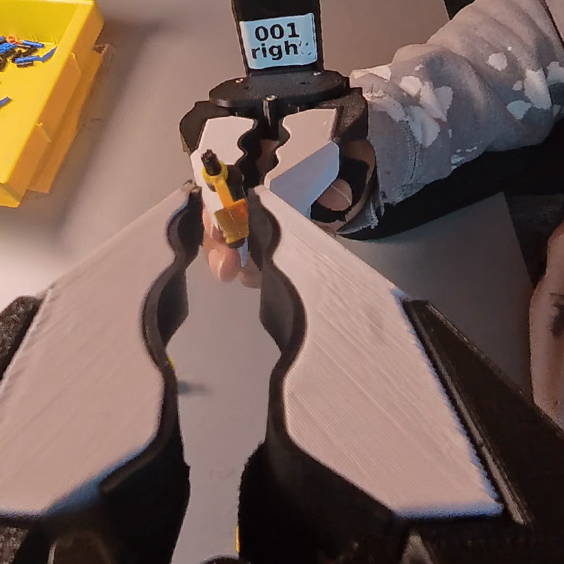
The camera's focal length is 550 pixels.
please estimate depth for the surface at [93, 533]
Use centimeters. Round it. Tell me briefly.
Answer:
The distance from the camera to the surface at [93, 533] is 6 cm.
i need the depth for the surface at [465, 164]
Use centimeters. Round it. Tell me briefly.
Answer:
In this image, the depth of the surface at [465, 164] is roughly 44 cm.
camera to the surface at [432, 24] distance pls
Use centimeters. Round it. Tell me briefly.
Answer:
In this image, the depth of the surface at [432, 24] is roughly 52 cm.
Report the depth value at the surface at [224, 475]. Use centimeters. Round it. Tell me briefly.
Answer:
The surface at [224, 475] lies at roughly 37 cm from the camera.
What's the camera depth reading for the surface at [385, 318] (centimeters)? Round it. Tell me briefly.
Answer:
From the lens, the surface at [385, 318] is about 9 cm away.
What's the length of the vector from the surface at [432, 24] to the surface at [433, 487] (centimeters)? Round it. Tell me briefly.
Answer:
A string stretched from the surface at [432, 24] to the surface at [433, 487] would measure 54 cm.
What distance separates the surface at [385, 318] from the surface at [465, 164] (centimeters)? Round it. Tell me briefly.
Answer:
Straight-line distance, the surface at [385, 318] to the surface at [465, 164]: 38 cm.
